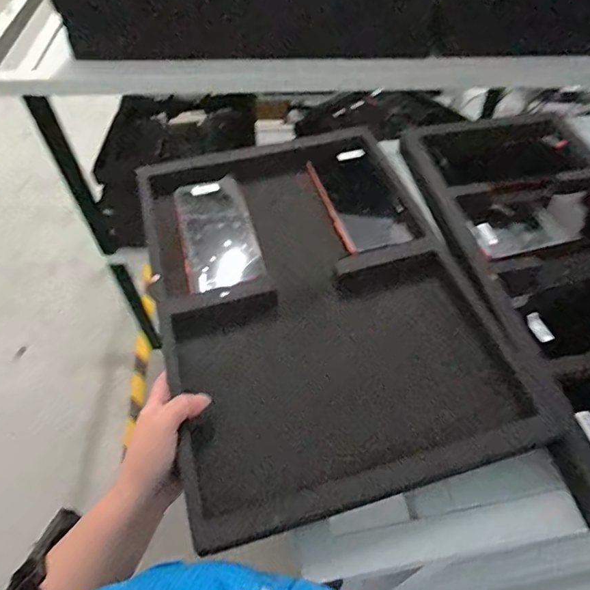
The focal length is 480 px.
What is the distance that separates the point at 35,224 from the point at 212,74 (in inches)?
59.72

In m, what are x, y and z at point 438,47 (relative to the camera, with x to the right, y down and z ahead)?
(0.246, -0.423, 0.830)

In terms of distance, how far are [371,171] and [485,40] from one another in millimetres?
411

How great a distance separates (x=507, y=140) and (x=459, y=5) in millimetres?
311

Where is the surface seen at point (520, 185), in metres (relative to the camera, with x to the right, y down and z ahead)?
(0.270, -0.131, 0.581)

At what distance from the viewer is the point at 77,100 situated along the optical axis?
110.0 centimetres

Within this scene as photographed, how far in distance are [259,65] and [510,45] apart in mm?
421

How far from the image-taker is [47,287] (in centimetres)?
182.5

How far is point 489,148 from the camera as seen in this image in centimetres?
62.4

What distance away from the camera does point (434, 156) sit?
1.984 ft

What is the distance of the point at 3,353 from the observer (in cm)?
167.9

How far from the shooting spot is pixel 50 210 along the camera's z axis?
2.040 metres

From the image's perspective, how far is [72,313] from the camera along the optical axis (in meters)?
1.749

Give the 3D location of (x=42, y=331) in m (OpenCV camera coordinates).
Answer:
(-0.895, 0.130, 1.718)

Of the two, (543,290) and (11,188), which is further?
(11,188)

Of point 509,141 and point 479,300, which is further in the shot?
point 509,141

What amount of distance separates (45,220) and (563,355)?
206.6 centimetres

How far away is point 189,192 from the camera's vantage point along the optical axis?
0.584 m

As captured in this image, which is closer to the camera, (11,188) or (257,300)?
(257,300)

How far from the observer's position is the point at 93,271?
184.2 centimetres

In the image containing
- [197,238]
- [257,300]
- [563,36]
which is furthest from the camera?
[563,36]

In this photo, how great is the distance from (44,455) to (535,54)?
1612 millimetres

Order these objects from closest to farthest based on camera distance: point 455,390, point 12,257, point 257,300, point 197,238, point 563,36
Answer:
point 455,390, point 257,300, point 197,238, point 563,36, point 12,257
